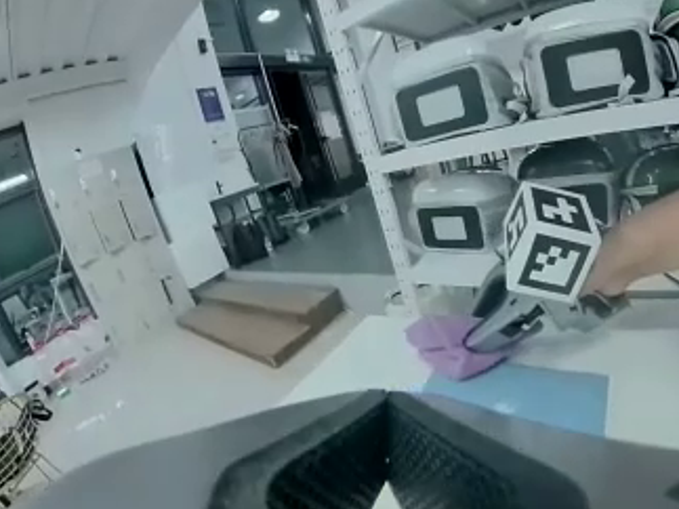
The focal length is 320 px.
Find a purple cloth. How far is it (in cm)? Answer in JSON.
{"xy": [438, 335], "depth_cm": 37.1}
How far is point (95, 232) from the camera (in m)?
2.32
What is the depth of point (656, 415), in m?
0.24
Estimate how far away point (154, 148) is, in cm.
293.9
